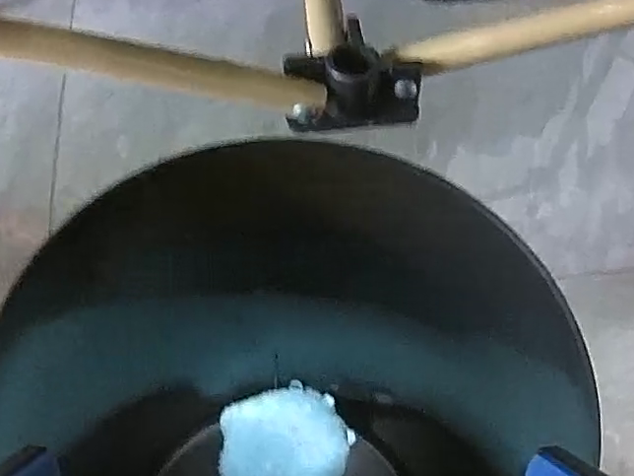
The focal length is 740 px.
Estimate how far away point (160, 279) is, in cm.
33.4
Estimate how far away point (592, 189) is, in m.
0.644
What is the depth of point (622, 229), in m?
0.624
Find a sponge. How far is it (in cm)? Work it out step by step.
Location: (285, 440)
Endpoints: (221, 449), (348, 449)
Apparent size = 348 - 221 = 127 px
Real size ≈ 8.3 cm
Distance = focal length × real size / apparent size = 740 × 8.3 / 127 = 48.4 cm
